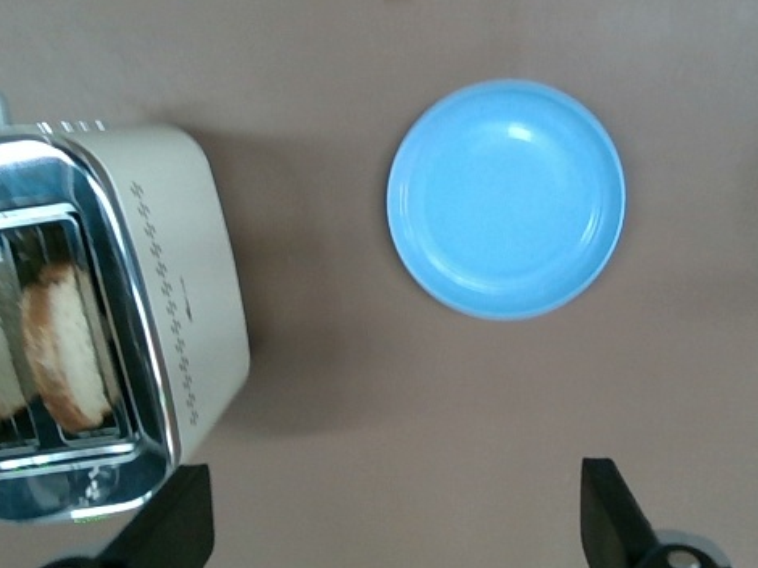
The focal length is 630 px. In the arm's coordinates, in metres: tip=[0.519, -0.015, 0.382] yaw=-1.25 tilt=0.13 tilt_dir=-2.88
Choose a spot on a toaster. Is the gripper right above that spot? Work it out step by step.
Toaster: pixel (186, 273)
Where the gripper would land: (431, 216)
Gap right in the image ≈ -0.172 m
Gap up in the image ≈ -0.018 m
Image right, in the arm's axes = (cos(yaw), sin(yaw)) = (cos(-1.25), sin(-1.25)) = (0.315, -0.949)
Image up, in the arm's axes = (-sin(yaw), cos(yaw)) = (0.949, 0.315)
Move = gap right × image right + gap up × image up = -0.172 × (0.315, -0.949) + (-0.018) × (0.949, 0.315) = (-0.071, 0.158) m
Target = tip + move = (0.519, -0.015) + (-0.071, 0.158) = (0.448, 0.143) m
Length of the move = √((-0.071)² + 0.158²) = 0.173 m
Lined up (within 0.02 m)? 0.173 ≥ 0.02, so no
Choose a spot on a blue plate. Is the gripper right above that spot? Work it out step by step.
Blue plate: pixel (507, 199)
Where the gripper would land: (431, 216)
Gap right in the image ≈ 0.065 m
Gap up in the image ≈ 0.013 m
Image right, in the arm's axes = (cos(yaw), sin(yaw)) = (cos(-1.25), sin(-1.25)) = (0.315, -0.949)
Image up, in the arm's axes = (-sin(yaw), cos(yaw)) = (0.949, 0.315)
Move = gap right × image right + gap up × image up = 0.065 × (0.315, -0.949) + 0.013 × (0.949, 0.315) = (0.033, -0.058) m
Target = tip + move = (0.519, -0.015) + (0.033, -0.058) = (0.552, -0.073) m
Length of the move = √(0.033² + (-0.058)²) = 0.067 m
Lined up (within 0.02 m)? 0.067 ≥ 0.02, so no
